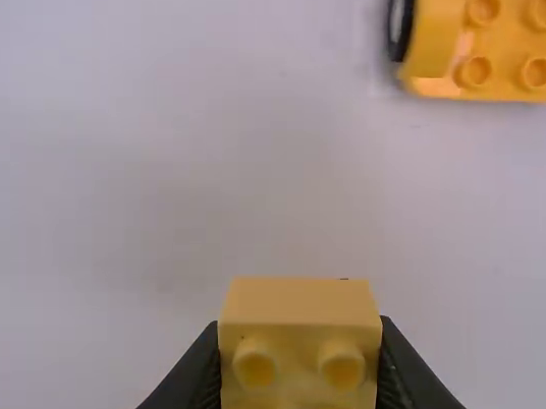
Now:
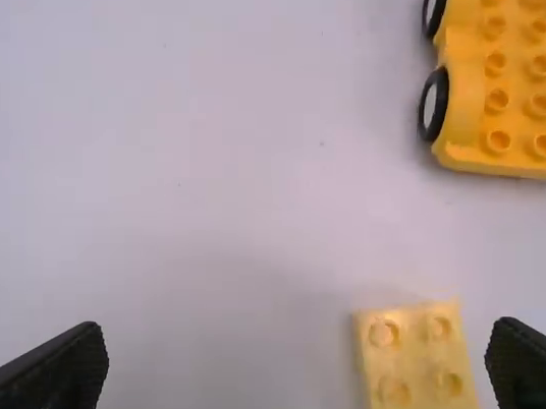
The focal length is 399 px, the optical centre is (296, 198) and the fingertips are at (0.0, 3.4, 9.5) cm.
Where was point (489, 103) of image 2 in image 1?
[472, 13]
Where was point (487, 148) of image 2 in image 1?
[461, 81]
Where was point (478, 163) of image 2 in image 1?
[449, 98]
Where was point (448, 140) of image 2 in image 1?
[414, 74]
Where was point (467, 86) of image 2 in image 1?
[437, 0]
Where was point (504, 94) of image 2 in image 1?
out of view
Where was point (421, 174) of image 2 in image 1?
[385, 101]
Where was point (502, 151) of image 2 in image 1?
[479, 85]
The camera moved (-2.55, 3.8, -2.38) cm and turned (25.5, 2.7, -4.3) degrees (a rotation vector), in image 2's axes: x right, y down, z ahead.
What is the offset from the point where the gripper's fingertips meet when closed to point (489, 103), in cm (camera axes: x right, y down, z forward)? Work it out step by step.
Match in image 1: (472, 13)
Lens distortion: small
Without the rotation = (472, 13) rotated by (-25.5, -2.7, 4.3) degrees = (441, 215)
Disparity in y = 215 − 103 = 112 px
Pixels from centre = 215 − 198 = 17 px
Depth = (focal length × move down − pixels from centre × move ahead) ÷ disparity = (399 × 3.8 − 17 × (-2.38)) ÷ 112 = (1516.2 − (-40.46)) ÷ 112 = 1556.66 ÷ 112 = 13.9 cm
Right of the camera = (x − centre x) × depth ÷ focal length = (489 − 296) × 13.9 ÷ 399 = 6.7 cm
Down from the camera = (y − centre y) × depth ÷ focal length = (103 − 198) × 13.9 ÷ 399 = -3.3 cm
Offset = (right, down, depth) − fingertips = (6.7, -3.3, 13.9) − (0.0, 3.4, 9.5) = (6.7, -6.7, 4.4) cm
Between the fingers? no
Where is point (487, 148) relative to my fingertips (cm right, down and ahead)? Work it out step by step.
Match in image 1: (461, 81)
Lens distortion: small
Without the rotation = (461, 81) rotated by (-25.5, -2.7, 4.3) degrees = (437, 274)
Disparity in y = 274 − 148 = 126 px
Pixels from centre = 274 − 198 = 76 px
Depth = (focal length × move down − pixels from centre × move ahead) ÷ disparity = (399 × 3.8 − 76 × (-2.38)) ÷ 126 = (1516.2 − (-180.88)) ÷ 126 = 1697.08 ÷ 126 = 13.5 cm
Right of the camera = (x − centre x) × depth ÷ focal length = (487 − 296) × 13.5 ÷ 399 = 6.5 cm
Down from the camera = (y − centre y) × depth ÷ focal length = (148 − 198) × 13.5 ÷ 399 = -1.7 cm
Offset = (right, down, depth) − fingertips = (6.5, -1.7, 13.5) − (0.0, 3.4, 9.5) = (6.5, -5.1, 4.0) cm
Between the fingers? no
